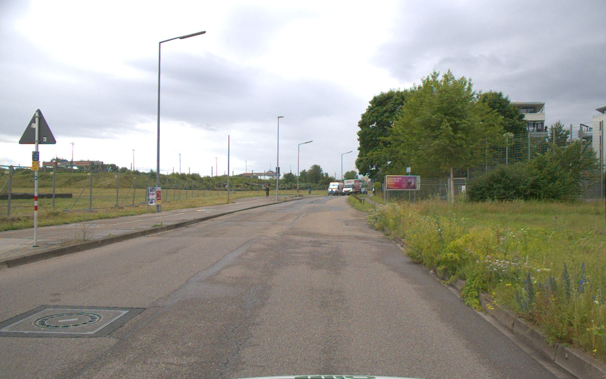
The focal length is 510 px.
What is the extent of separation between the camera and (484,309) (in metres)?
6.53

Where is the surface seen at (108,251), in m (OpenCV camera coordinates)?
(-4.39, 1.37, 11.23)

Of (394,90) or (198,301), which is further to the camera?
(394,90)

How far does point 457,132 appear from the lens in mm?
28678

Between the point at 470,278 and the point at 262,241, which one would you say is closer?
the point at 470,278

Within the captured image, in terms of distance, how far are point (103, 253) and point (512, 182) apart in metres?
23.1

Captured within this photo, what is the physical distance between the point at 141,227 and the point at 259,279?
30.9ft

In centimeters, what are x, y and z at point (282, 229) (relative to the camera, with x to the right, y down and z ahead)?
(-88, 141, 1748)

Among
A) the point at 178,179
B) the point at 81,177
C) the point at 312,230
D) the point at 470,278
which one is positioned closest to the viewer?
the point at 470,278

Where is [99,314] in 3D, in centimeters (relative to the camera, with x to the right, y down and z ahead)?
(-239, 140, 585)

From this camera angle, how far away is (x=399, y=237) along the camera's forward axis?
15027 mm

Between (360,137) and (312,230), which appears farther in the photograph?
(360,137)

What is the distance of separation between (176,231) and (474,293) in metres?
11.9

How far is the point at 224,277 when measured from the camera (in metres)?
8.27

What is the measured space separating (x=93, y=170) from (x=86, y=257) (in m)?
16.3

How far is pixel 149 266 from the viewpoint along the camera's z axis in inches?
362

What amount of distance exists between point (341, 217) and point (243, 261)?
1501cm

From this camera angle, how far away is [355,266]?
983 cm

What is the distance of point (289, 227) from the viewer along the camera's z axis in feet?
59.3

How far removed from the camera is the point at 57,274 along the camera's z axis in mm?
8321

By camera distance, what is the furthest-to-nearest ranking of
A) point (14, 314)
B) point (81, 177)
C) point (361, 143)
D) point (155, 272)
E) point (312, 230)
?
point (361, 143) > point (81, 177) > point (312, 230) > point (155, 272) > point (14, 314)

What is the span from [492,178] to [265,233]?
17149mm

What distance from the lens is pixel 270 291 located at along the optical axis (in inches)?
283
